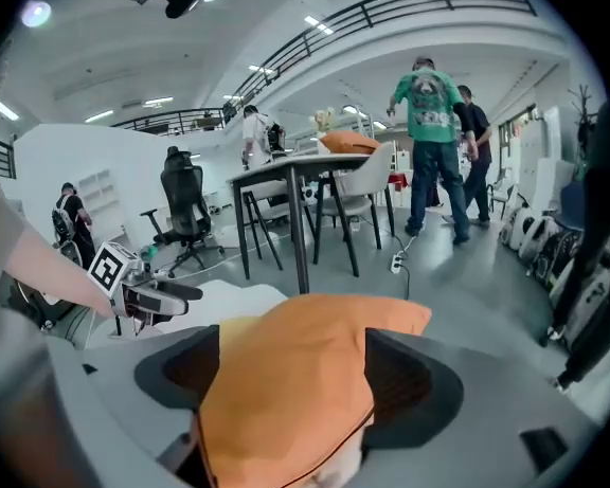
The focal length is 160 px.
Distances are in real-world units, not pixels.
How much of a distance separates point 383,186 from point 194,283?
1620 mm

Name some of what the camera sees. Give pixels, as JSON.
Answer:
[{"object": "pillow", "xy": [293, 392]}]

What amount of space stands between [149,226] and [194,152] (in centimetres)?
366.1

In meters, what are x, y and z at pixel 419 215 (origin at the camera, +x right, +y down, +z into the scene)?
(1.069, -0.272, 1.332)

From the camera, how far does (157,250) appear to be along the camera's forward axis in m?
2.45

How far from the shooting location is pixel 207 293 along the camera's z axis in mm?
619

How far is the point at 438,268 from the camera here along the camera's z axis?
3.029 feet

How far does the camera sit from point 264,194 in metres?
1.35

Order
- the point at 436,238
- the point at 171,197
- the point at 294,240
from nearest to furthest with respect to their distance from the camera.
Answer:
the point at 294,240 < the point at 171,197 < the point at 436,238

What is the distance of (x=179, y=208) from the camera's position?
1.20 metres

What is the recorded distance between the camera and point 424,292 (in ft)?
2.52

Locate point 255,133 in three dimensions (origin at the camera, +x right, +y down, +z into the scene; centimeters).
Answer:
(-57.0, -134.4, 168.1)

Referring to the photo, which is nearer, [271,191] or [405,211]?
[271,191]

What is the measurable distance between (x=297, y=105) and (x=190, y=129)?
3577 mm

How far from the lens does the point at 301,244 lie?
618 mm

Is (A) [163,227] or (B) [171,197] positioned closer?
(B) [171,197]

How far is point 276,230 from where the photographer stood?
2141mm

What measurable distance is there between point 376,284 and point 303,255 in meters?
0.55
